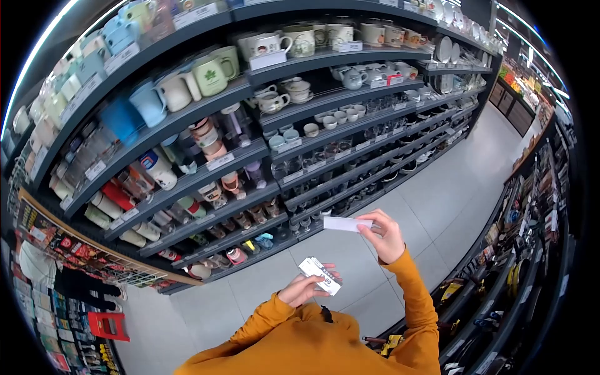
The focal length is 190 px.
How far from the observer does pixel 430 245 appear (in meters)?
1.361

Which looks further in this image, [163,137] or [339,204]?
[339,204]

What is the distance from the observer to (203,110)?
47.0 cm

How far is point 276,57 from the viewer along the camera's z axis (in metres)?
0.427

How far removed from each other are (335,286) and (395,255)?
0.150 metres

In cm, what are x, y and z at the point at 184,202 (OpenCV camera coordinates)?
(-47.2, 5.1, 77.4)

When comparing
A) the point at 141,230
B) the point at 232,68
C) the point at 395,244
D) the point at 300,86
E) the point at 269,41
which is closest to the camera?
the point at 395,244

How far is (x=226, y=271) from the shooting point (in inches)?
54.81

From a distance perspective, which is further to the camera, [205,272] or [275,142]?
[205,272]

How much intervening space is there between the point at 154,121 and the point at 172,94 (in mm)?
100

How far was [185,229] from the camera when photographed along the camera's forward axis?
835mm

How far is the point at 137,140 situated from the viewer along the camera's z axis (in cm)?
41.9

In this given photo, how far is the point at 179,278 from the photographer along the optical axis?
1.196 m

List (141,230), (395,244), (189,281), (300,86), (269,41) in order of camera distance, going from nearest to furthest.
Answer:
(395,244), (269,41), (300,86), (141,230), (189,281)

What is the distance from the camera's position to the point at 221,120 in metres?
0.654

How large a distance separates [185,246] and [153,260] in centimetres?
25.6

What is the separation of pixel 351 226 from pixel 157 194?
0.694 metres

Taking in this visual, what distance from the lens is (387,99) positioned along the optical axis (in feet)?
2.677

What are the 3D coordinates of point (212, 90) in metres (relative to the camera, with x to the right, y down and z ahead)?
(-0.207, -0.274, 0.435)

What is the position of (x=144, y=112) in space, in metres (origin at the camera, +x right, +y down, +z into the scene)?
(-0.399, -0.220, 0.383)

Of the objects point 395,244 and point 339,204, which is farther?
point 339,204

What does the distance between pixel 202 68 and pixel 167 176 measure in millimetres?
399

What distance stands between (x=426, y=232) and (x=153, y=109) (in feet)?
6.942
